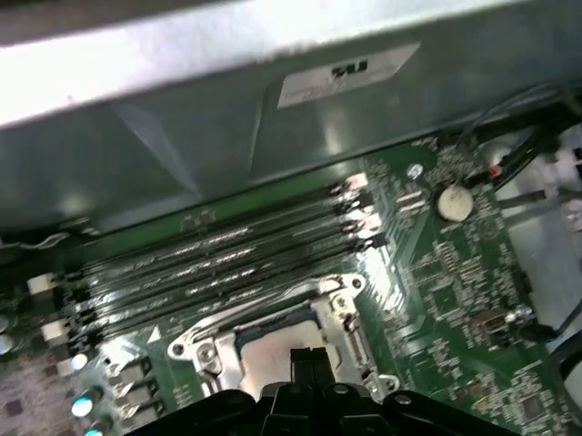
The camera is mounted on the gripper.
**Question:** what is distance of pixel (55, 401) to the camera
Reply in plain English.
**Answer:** The z-distance from the camera to pixel (55, 401) is 16.3 centimetres.

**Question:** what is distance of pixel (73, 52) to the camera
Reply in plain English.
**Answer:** The z-distance from the camera to pixel (73, 52) is 3.2 centimetres.

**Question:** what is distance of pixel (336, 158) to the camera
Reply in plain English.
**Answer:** The z-distance from the camera to pixel (336, 158) is 18.2 centimetres.

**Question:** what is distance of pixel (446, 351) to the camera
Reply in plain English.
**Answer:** The z-distance from the camera to pixel (446, 351) is 19.4 centimetres.

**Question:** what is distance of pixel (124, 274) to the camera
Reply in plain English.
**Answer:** The z-distance from the camera to pixel (124, 274) is 17.0 centimetres.

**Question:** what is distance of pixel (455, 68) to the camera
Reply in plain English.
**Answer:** The z-distance from the camera to pixel (455, 68) is 9.8 centimetres.

